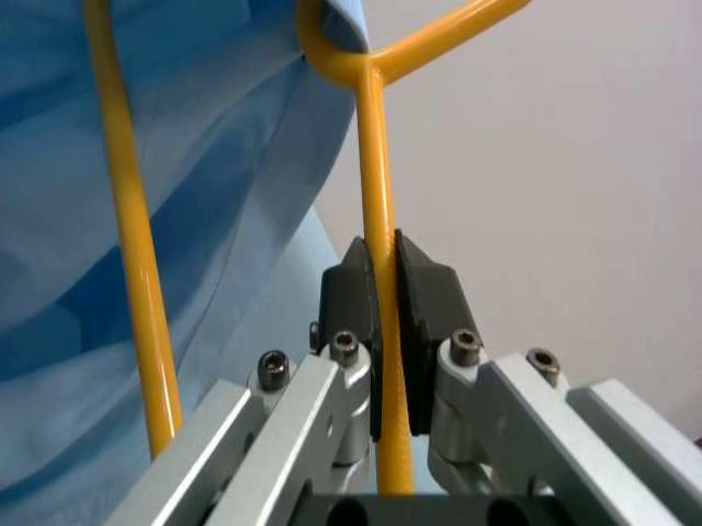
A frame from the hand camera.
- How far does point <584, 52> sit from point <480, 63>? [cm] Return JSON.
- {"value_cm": 14.7}
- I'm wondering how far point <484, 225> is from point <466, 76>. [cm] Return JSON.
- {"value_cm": 17.6}
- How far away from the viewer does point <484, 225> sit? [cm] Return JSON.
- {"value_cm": 56.0}
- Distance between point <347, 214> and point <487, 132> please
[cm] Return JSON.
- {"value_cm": 23.9}
